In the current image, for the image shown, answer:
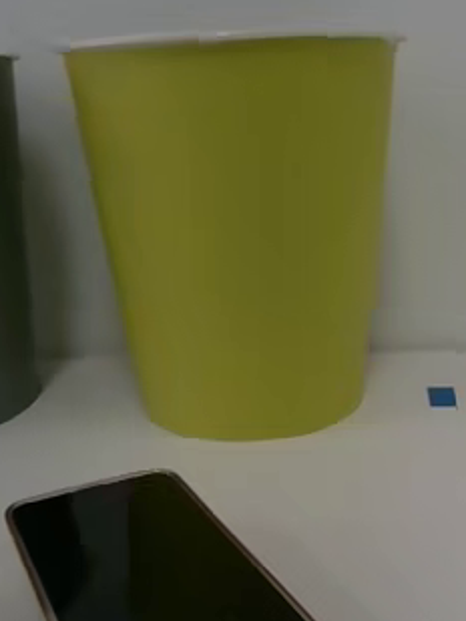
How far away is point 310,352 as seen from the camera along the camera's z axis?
0.482m

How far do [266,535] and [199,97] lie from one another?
22.3 centimetres

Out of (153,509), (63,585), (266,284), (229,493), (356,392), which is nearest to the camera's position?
(63,585)

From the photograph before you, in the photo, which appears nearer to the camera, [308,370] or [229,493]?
[229,493]

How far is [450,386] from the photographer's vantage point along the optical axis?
1.842ft

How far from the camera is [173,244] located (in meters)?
0.458

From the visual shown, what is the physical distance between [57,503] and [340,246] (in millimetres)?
224

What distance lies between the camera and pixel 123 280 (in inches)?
19.64

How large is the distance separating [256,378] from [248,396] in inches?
0.51

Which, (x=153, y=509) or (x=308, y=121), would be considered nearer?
(x=153, y=509)

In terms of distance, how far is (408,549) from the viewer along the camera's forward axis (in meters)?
0.360

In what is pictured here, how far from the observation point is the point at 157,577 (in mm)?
284

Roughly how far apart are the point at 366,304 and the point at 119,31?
263 millimetres

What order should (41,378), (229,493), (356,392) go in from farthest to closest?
(41,378)
(356,392)
(229,493)

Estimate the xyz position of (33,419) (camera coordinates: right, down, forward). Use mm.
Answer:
(-137, 76, 548)

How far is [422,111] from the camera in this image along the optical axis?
59.1 cm

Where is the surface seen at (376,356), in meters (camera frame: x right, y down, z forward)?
(0.116, 0.038, 0.635)

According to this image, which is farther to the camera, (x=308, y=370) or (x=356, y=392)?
(x=356, y=392)

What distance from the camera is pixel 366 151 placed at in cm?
46.3

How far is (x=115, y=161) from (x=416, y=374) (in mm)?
272

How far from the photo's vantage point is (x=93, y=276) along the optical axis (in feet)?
2.152

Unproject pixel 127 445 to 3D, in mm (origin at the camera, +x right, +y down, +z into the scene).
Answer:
(-66, 86, 497)

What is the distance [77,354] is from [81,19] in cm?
25.4
